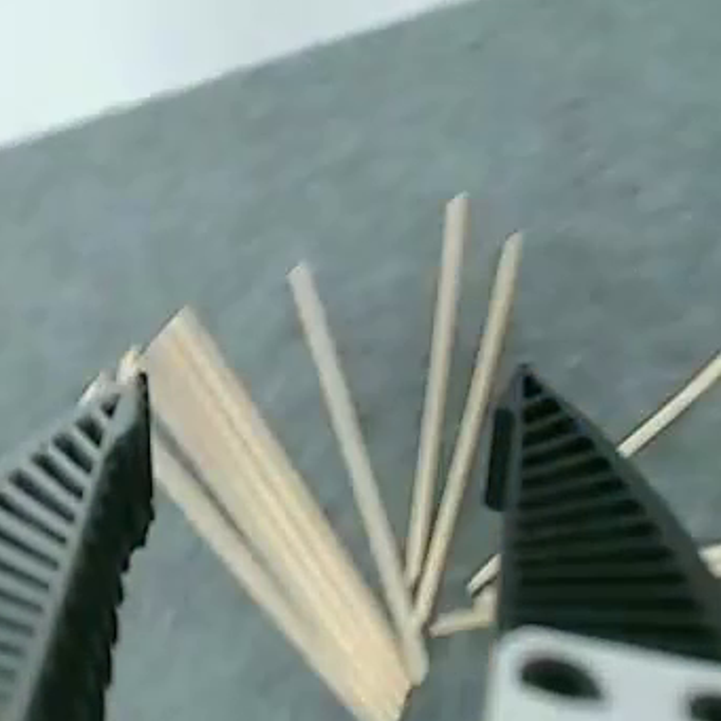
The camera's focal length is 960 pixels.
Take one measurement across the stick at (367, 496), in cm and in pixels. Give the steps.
True size: about 17.8 cm
Edges: (297, 267), (424, 678)
Apparent size = sqrt((424 - 297)^2 + (678 - 267)^2) = 430 px
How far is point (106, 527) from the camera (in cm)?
10.2
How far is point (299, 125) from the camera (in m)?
0.497
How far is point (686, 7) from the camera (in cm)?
51.4
